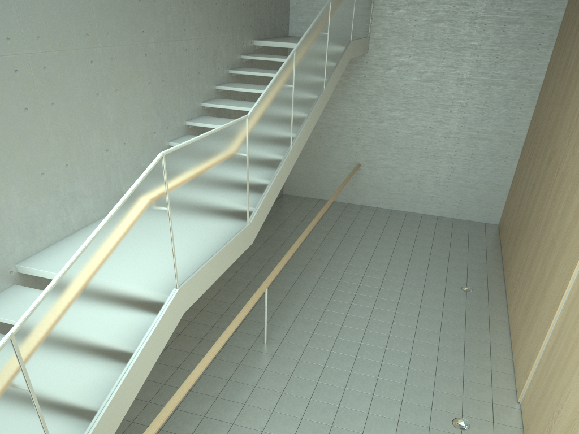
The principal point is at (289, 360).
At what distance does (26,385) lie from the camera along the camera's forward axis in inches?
96.9

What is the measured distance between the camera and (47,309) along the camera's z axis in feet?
8.16

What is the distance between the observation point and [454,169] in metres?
9.62

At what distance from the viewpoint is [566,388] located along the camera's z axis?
13.0 feet

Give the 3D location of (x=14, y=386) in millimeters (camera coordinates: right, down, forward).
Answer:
(-1364, 127, 2387)

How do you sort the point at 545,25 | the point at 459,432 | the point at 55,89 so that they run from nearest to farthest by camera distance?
the point at 55,89, the point at 459,432, the point at 545,25

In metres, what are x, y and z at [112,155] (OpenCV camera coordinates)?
(-1.86, -2.16, 5.05)

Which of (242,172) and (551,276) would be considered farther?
(551,276)

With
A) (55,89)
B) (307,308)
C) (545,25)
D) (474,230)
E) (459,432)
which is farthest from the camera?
(474,230)

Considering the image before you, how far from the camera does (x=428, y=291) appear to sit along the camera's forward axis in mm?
7436

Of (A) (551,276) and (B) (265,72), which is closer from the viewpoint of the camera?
(A) (551,276)

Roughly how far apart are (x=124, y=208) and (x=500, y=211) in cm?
893

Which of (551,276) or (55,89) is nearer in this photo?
(55,89)

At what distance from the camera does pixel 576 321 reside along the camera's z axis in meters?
4.17

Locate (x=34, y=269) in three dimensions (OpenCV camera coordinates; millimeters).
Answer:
(-2179, -778, 4109)

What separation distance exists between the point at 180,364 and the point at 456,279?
187 inches

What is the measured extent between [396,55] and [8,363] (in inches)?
364

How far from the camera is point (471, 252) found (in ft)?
28.7

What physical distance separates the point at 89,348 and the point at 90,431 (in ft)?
1.83

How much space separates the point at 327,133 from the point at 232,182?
6.52 meters

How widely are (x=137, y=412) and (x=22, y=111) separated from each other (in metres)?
2.85

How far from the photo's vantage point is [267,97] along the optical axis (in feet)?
15.5

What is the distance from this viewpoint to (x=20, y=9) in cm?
368
